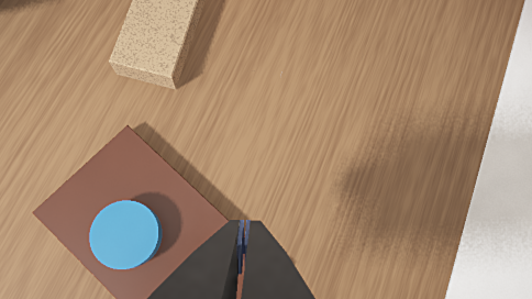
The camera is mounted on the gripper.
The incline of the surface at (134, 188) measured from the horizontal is 0°.
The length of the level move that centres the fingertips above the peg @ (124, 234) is 2 inches.
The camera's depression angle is 74°.
